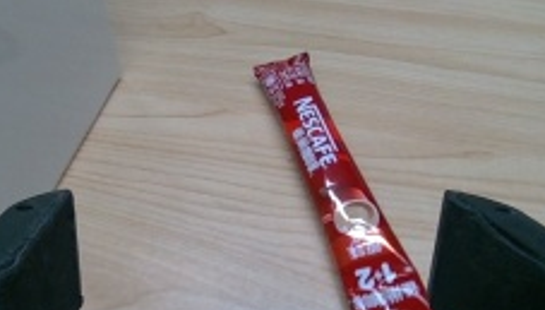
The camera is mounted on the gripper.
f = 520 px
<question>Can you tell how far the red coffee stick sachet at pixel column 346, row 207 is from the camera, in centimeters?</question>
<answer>19.2 cm</answer>
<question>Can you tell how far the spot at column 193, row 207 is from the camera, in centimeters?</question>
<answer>20.4 cm</answer>
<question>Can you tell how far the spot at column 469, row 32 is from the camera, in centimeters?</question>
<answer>28.8 cm</answer>
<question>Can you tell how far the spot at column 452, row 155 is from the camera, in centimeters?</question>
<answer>22.7 cm</answer>
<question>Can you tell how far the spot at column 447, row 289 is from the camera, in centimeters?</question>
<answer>9.9 cm</answer>
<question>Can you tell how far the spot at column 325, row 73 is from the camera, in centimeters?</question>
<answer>26.4 cm</answer>
